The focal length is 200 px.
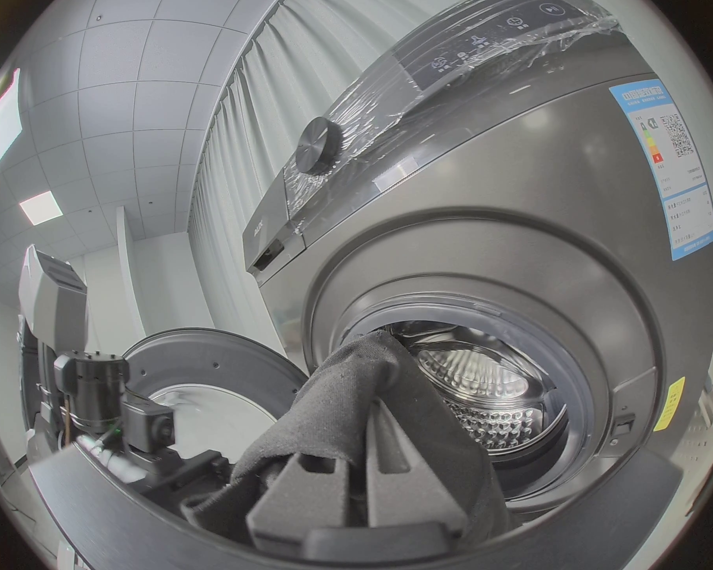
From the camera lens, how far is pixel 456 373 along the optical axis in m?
0.480

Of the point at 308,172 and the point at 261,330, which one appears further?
the point at 261,330

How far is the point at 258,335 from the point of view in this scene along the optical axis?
181.0cm

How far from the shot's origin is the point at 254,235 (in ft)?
1.098

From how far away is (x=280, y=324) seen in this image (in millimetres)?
369

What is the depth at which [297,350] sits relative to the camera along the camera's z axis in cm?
35.5

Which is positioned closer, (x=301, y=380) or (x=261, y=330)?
(x=301, y=380)

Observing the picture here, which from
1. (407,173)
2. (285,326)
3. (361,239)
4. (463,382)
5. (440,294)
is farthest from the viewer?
(463,382)

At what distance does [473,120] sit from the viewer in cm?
9.8

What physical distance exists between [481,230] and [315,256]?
0.177 metres

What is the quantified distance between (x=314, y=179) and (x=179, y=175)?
349.8 cm

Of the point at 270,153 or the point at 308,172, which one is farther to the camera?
the point at 270,153

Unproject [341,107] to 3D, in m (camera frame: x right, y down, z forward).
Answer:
(-0.014, -0.174, 0.160)

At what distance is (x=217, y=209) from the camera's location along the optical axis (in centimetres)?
187.0

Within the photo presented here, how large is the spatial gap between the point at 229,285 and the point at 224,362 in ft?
7.207

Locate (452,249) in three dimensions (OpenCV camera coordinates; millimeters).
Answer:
(72, -27, 145)

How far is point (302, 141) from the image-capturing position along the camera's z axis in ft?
0.612

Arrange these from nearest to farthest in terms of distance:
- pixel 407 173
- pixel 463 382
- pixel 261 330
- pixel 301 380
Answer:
pixel 407 173, pixel 301 380, pixel 463 382, pixel 261 330

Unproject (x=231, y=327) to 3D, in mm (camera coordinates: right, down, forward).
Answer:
(-1676, 566, 2438)

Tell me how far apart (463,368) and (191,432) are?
1.950 feet

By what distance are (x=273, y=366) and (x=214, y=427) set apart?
144 mm

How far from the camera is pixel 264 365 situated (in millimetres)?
284

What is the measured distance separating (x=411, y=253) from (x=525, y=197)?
0.095 meters
